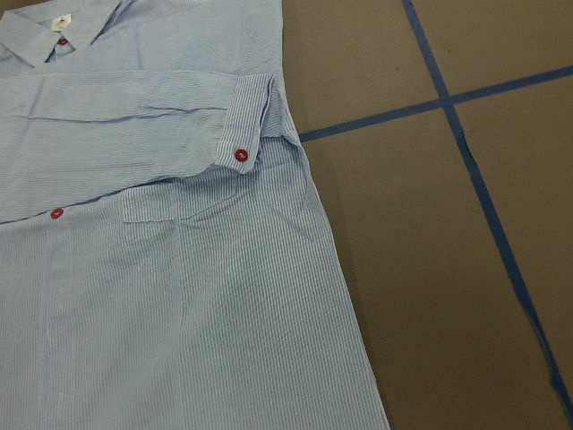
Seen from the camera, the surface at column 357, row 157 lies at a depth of 39.4 cm.
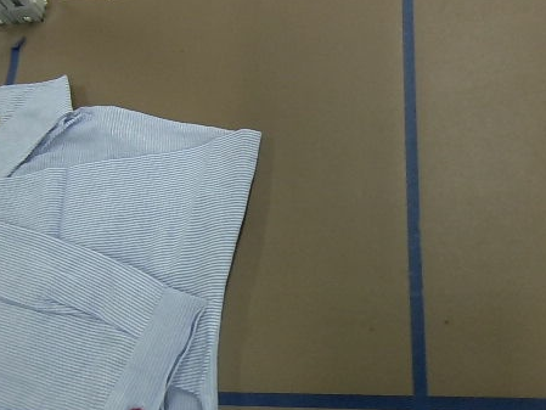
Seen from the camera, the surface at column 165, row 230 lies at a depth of 48.1 cm.
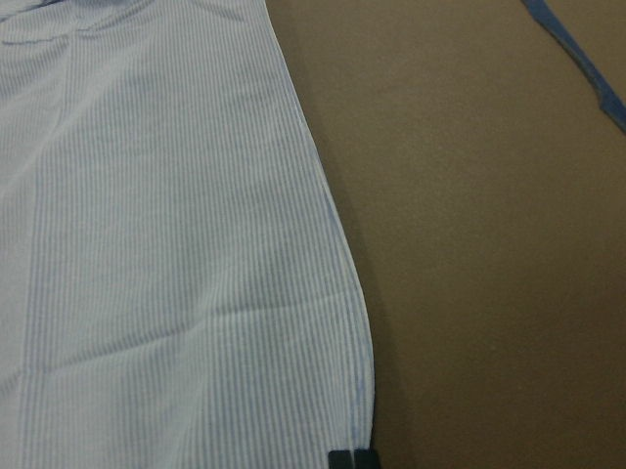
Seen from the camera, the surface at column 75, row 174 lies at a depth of 25.4 cm.
